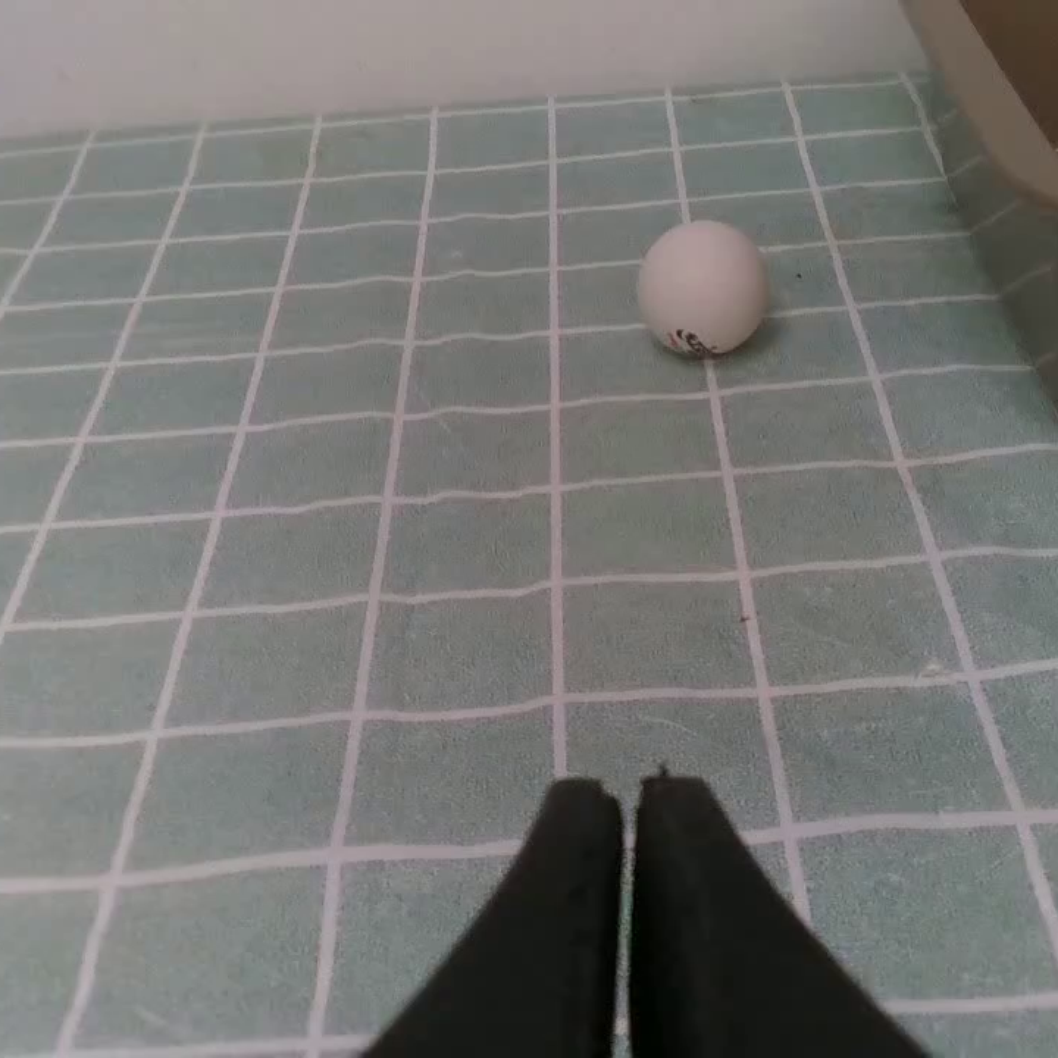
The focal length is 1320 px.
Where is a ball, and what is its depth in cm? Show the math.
Location: (701, 288)
Endpoints: (698, 220), (706, 357)
Apparent span = √((706 - 698)² + (357 - 220)²) = 137 px
Real span ≈ 4.0 cm
Distance = focal length × real span / apparent span = 1320 × 4.0 / 137 = 38.5 cm
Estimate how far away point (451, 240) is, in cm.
46.4
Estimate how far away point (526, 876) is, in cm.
9.6
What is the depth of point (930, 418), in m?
0.378
